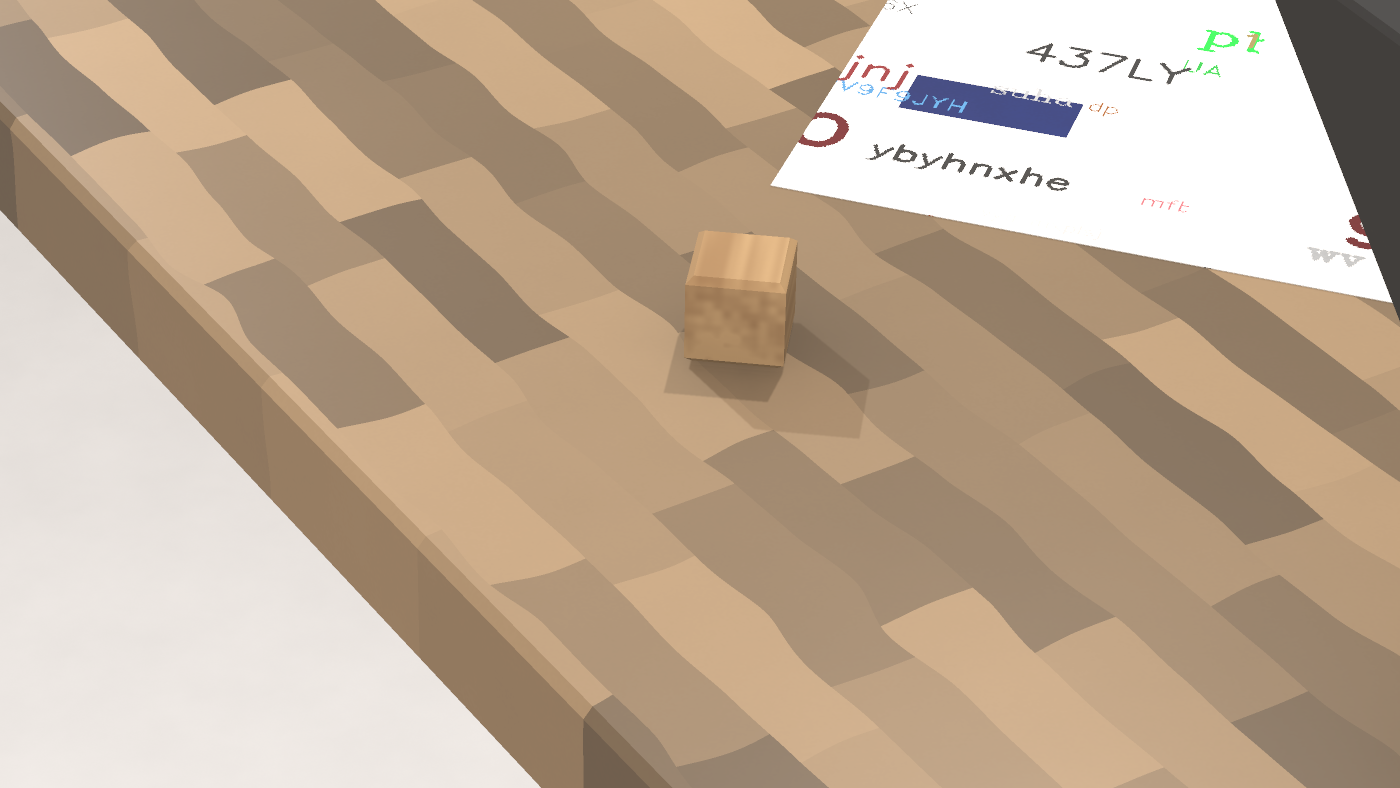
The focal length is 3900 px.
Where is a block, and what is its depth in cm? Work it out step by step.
Pixel: (740, 299)
Opposite edges: (734, 363), (745, 234)
Span in pixels = √((745 - 734)² + (363 - 234)²) = 129 px
Real span ≈ 2.6 cm
Distance from the camera = focal length × real span / span in pixels = 3900 × 2.6 / 129 = 78.6 cm
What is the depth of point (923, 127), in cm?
85.6
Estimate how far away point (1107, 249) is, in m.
0.815
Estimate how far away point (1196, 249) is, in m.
0.816
